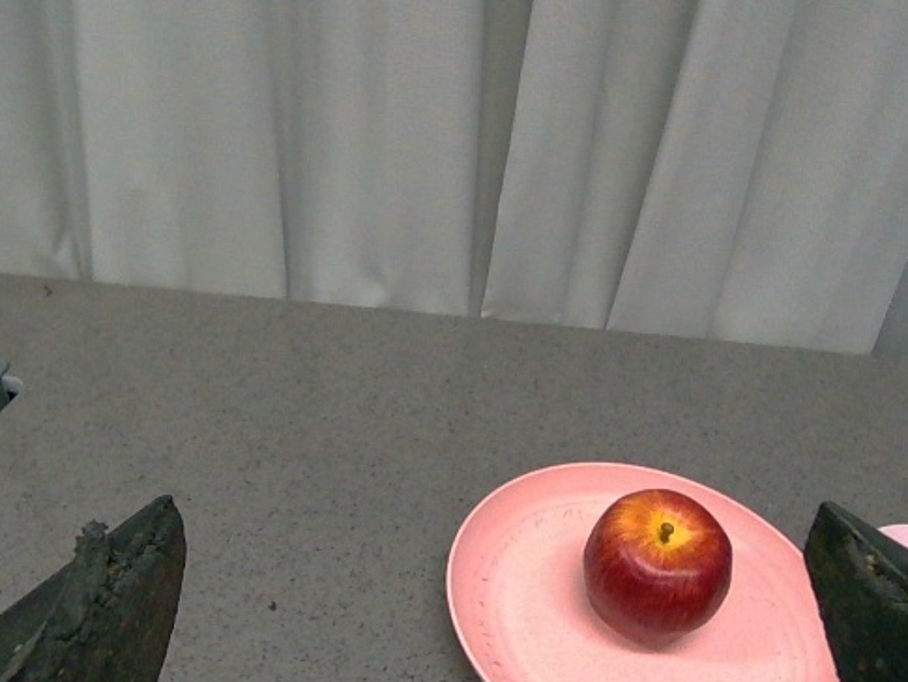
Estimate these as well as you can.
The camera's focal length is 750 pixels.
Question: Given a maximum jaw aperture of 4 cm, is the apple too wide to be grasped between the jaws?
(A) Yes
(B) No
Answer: A

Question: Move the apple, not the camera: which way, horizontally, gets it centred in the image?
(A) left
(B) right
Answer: A

